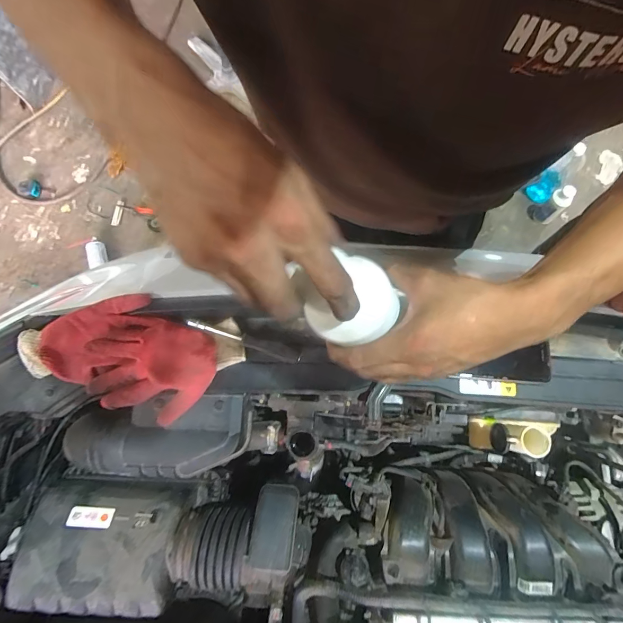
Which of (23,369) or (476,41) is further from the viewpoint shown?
(23,369)

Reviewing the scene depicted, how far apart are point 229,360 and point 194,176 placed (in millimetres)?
349

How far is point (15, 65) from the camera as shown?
1543mm

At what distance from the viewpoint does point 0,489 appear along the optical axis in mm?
645

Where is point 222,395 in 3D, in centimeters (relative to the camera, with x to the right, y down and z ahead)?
(-11.8, 11.5, 50.6)

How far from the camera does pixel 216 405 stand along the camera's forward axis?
504 millimetres

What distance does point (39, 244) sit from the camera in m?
1.534

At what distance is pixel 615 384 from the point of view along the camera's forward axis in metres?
0.477

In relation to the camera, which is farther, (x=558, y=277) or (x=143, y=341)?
(x=143, y=341)

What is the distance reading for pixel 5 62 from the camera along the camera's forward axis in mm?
1502

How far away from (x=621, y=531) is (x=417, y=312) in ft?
1.833

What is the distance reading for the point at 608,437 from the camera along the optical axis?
0.562 metres

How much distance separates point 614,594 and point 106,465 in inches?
26.87

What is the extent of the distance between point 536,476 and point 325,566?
39.5 centimetres

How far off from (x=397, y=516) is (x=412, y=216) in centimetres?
41.3

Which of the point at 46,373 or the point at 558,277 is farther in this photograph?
the point at 46,373

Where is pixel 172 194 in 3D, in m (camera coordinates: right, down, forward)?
(-0.071, -0.061, 0.196)

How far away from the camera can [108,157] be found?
5.168ft

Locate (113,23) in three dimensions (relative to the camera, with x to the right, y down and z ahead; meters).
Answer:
(-0.101, -0.149, 0.199)

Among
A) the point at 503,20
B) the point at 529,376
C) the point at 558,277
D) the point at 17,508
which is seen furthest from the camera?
the point at 17,508

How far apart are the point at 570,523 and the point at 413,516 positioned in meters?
0.231

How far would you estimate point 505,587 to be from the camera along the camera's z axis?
1.521ft

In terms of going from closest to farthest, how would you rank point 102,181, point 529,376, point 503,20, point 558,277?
1. point 503,20
2. point 558,277
3. point 529,376
4. point 102,181
